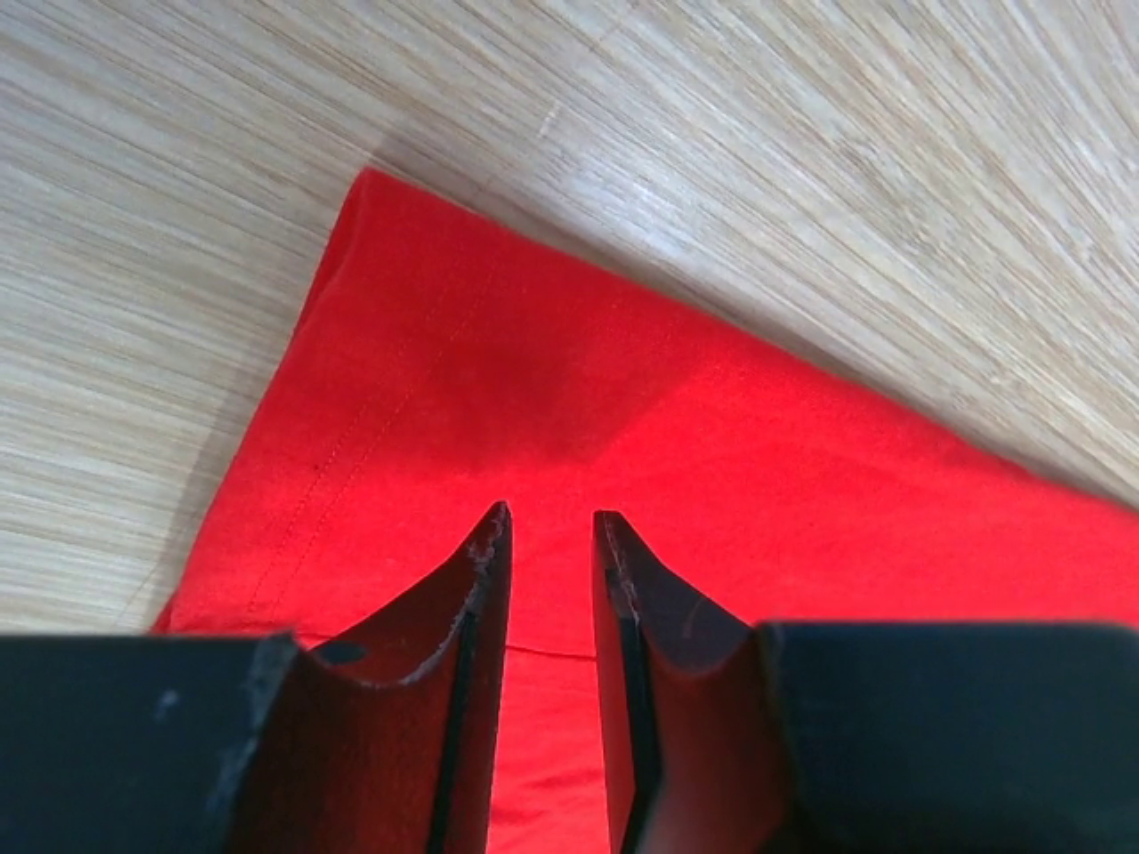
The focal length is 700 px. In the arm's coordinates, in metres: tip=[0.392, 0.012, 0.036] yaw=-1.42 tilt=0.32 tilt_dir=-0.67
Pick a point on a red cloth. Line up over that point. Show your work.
Red cloth: pixel (468, 369)
Going straight down, the gripper lands at: (537, 461)
Gap right in the picture ≈ -0.014 m
Gap up in the picture ≈ 0.028 m
Picture right, in the arm's axes = (cos(yaw), sin(yaw)) = (cos(-1.42), sin(-1.42)) = (0.150, -0.989)
Picture up, in the arm's axes = (-sin(yaw), cos(yaw)) = (0.989, 0.150)
Move = gap right × picture right + gap up × picture up = -0.014 × (0.150, -0.989) + 0.028 × (0.989, 0.150) = (0.026, 0.018) m
New position = tip + move = (0.392, 0.012) + (0.026, 0.018) = (0.418, 0.030) m
Distance to move = √(0.026² + 0.018²) = 0.032 m
Already lined up (within 0.02 m)? 0.032 ≥ 0.02, so no
